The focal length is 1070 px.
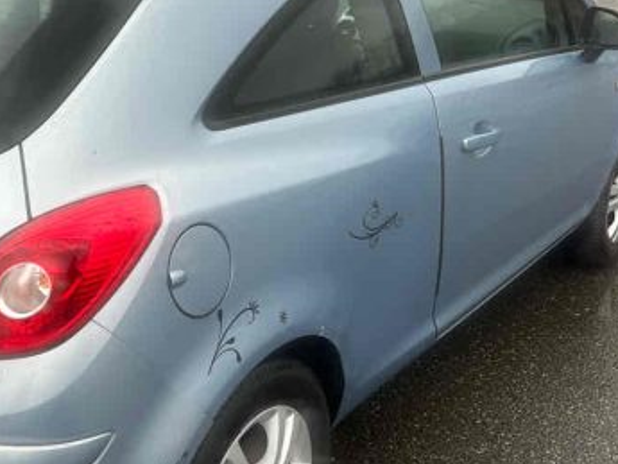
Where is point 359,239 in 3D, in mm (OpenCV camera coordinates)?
(112, 15, 2506)

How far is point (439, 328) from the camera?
3050 millimetres

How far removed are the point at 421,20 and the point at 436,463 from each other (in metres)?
1.25

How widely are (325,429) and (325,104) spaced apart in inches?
29.8

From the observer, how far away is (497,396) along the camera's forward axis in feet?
11.6

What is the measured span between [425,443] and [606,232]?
60.0 inches

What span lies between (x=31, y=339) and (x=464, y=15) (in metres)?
1.80

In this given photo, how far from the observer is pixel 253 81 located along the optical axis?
2293 millimetres

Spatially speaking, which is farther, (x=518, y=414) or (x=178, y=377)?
(x=518, y=414)

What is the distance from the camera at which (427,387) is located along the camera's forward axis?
3565mm

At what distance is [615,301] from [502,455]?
1.27 m

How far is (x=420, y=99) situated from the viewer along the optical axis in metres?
2.76

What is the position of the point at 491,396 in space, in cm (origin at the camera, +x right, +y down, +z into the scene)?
(57, 52, 354)

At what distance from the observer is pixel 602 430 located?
3391 millimetres

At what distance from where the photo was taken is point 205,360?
2.07 m

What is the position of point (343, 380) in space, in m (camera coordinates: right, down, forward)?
(0.08, 0.35, 2.60)

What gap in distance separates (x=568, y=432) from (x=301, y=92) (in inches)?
60.1

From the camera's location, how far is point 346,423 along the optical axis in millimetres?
3313

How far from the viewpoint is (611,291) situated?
436 centimetres

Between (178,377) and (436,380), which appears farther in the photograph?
(436,380)
